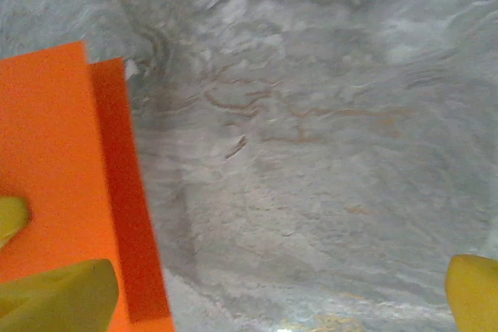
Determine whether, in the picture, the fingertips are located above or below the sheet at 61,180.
below

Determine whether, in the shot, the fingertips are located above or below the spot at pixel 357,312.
above

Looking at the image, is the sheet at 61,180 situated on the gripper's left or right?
left

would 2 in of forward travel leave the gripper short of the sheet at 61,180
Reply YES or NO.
YES

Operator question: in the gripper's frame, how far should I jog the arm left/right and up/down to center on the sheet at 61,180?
left by 4.7 in, then down by 0.9 in

